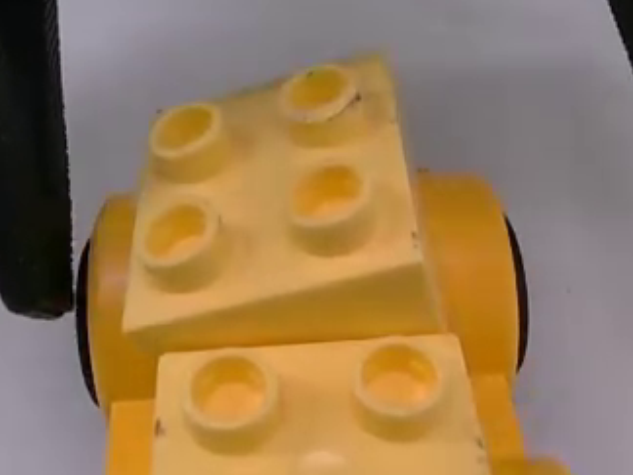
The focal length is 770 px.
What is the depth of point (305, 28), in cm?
20.1
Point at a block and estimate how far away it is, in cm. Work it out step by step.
Pixel: (278, 217)
Endpoints: (137, 214), (414, 193)
Apparent size = sqrt((414 - 137)**2 + (214 - 193)**2) = 278 px
True size ~ 3.3 cm
Depth = focal length * true size / apparent size = 770 * 3.3 / 278 = 9.1 cm
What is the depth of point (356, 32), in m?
0.199
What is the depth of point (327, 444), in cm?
7.7
